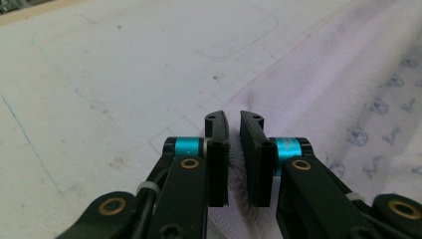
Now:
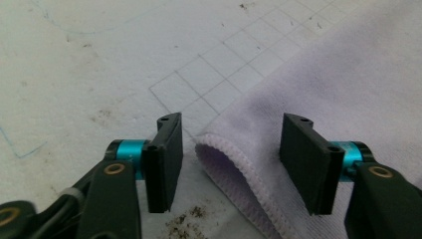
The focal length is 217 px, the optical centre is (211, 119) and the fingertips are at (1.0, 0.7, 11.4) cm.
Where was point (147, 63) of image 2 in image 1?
[147, 123]
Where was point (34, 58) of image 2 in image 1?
[68, 122]
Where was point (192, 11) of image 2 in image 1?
[179, 83]
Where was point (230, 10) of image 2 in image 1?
[206, 81]
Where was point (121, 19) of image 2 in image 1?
[129, 91]
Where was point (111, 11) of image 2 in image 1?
[122, 85]
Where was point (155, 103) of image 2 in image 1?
[153, 151]
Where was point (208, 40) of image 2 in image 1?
[190, 104]
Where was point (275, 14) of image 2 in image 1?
[238, 83]
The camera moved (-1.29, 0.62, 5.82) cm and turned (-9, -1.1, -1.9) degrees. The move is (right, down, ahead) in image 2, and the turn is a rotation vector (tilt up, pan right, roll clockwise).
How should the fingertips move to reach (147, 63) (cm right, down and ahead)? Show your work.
Same point in image 1: (147, 123)
Lens distortion: small
Corrected for the turn = (147, 123) rotated by (9, 1.1, 1.9) degrees = (151, 87)
Disparity in y = 87 − 63 = 24 px
Pixels from centre = 87 − 119 = -32 px
Depth = (focal length × move down − pixels from centre × move ahead) / disparity = (217 × 0.62 − (-32) × 5.82) / 24 = (134.54 − (-186.24)) / 24 = 320.78 / 24 = 13.4 cm
Right of the camera = (x − centre x) × depth / focal length = (147 − 211) × 13.4 / 217 = -4.0 cm
Down from the camera = (y − centre y) × depth / focal length = (63 − 119) × 13.4 / 217 = -3.5 cm
Offset = (right, down, depth) − fingertips = (-4.0, -3.5, 13.4) − (1.0, 0.7, 11.4) = (-5.0, -4.2, 2.0) cm
Between the fingers? no
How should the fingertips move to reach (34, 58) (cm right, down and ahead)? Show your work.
Same point in image 1: (68, 122)
Lens distortion: small
Corrected for the turn = (68, 122) rotated by (9, 1.1, 1.9) degrees = (73, 83)
Disparity in x = 73 − 34 = 39 px
Pixels from centre = 73 − 211 = -138 px
Depth = (focal length × move right − pixels from centre × move ahead) / disparity = (217 × (-1.29) − (-138) × 5.82) / 39 = (-279.93 − (-803.16)) / 39 = 523.23 / 39 = 13.4 cm
Right of the camera ≈ -11.1 cm
Down from the camera ≈ -3.8 cm
Offset = (right, down, depth) − fingertips = (-11.1, -3.8, 13.4) − (1.0, 0.7, 11.4) = (-12.1, -4.5, 2.0) cm
Between the fingers? no
